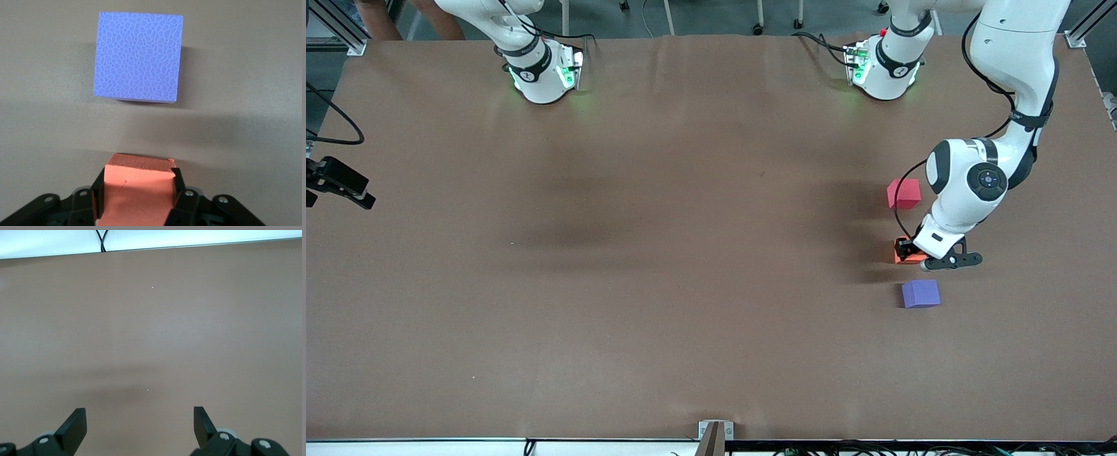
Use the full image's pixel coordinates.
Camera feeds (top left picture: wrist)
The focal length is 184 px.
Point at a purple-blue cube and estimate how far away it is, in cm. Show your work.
Location: (138, 56)
Endpoints: (96, 54), (179, 59)
Size in the image = sqrt((179 - 96)^2 + (59 - 54)^2) = 83 px
True size: about 5.7 cm
Distance = focal length * true size / size in the image = 184 * 5.7 / 83 = 12.6 cm
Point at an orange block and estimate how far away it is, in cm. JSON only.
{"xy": [136, 188], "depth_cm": 13.4}
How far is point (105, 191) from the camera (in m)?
0.133
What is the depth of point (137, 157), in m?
0.178
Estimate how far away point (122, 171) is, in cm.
13.4
